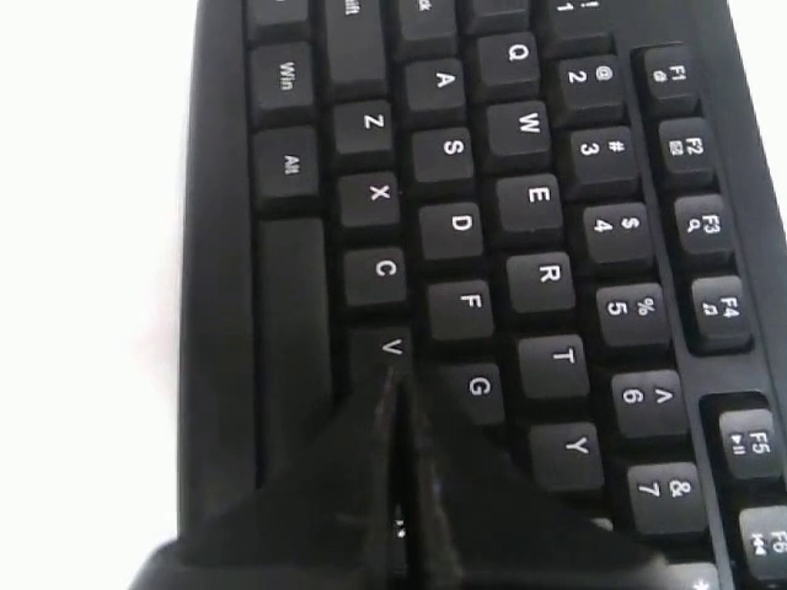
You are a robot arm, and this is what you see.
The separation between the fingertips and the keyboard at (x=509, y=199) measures 0.062 m.
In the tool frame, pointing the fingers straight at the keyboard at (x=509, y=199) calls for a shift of 0.027 m to the right and 0.039 m up.
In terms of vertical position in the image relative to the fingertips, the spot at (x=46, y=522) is further down.
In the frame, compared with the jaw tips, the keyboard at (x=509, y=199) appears higher.
